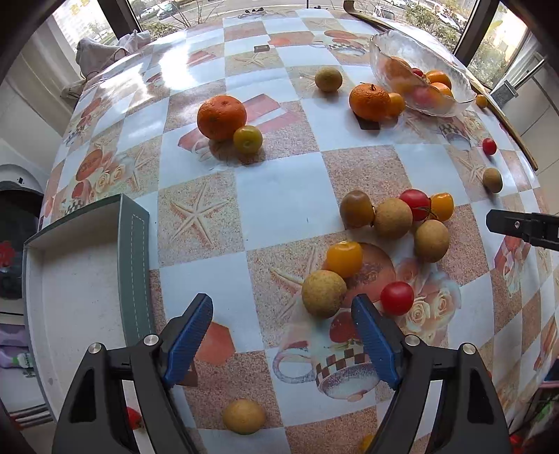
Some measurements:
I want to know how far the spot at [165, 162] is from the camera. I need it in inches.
6.2
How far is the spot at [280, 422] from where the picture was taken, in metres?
0.108
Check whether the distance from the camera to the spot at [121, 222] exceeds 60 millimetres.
Yes.
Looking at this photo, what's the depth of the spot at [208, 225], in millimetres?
143
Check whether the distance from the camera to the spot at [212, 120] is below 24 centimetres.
Yes.
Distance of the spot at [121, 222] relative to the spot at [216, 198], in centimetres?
7.0
